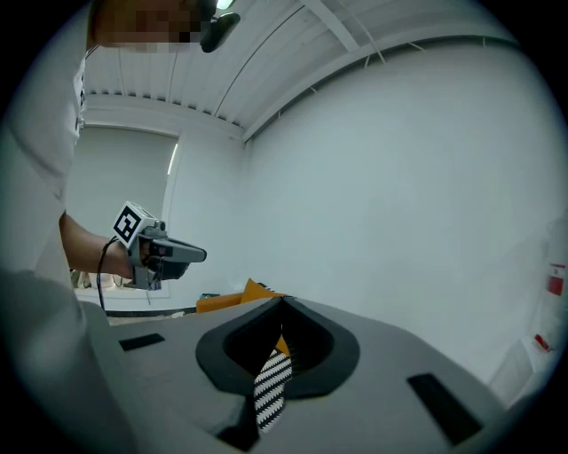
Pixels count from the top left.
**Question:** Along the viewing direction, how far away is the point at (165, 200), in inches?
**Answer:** 54.9 in

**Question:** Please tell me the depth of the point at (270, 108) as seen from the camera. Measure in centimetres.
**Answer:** 137.5 cm

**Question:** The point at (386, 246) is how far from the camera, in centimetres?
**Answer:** 62.2 cm

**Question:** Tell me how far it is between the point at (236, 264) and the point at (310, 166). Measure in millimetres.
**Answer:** 1713 mm

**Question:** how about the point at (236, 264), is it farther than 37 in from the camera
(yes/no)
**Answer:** yes

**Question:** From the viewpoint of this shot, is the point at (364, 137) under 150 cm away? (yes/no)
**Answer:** yes

